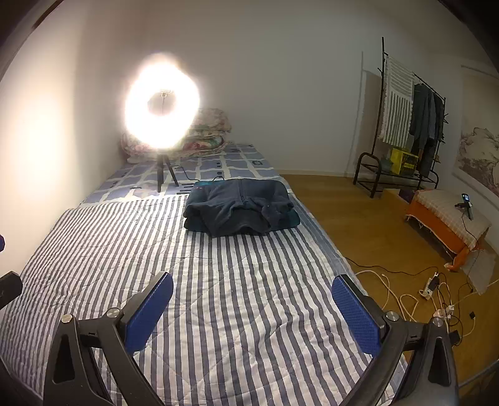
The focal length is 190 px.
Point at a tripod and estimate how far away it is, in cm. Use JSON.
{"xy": [160, 174], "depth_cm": 75.3}
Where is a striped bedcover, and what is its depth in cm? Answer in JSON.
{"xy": [233, 296], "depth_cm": 36.5}
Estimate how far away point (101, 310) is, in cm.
28.4
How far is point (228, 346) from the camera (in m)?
0.274
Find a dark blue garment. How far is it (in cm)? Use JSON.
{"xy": [240, 206], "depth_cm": 50.6}
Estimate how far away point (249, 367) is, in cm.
23.7
